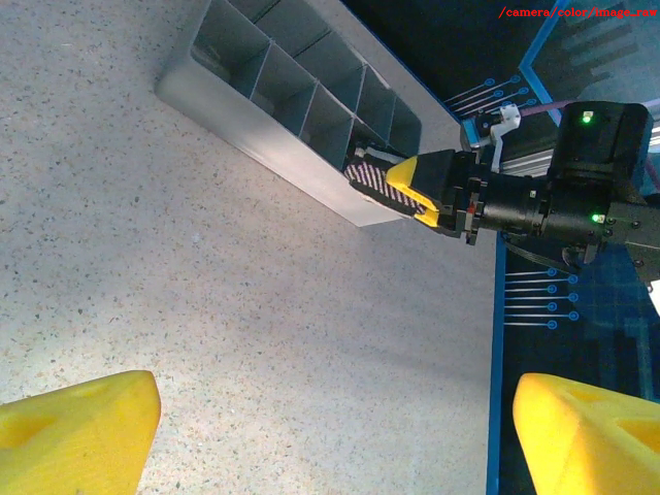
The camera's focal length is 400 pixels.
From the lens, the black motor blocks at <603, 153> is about 33.0 cm away.
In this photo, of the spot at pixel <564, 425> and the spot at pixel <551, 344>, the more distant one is the spot at pixel <551, 344>.
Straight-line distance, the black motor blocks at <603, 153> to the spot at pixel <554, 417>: 33.1 cm.
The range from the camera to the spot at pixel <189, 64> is 32.7 cm.
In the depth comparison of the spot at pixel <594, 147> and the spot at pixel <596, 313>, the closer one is the spot at pixel <594, 147>.
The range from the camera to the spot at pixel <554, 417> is 7.7 cm.
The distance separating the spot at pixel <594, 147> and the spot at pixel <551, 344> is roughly 57.5 cm.
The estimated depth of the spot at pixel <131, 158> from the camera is 35.9 cm.
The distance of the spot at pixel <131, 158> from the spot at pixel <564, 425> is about 37.9 cm.
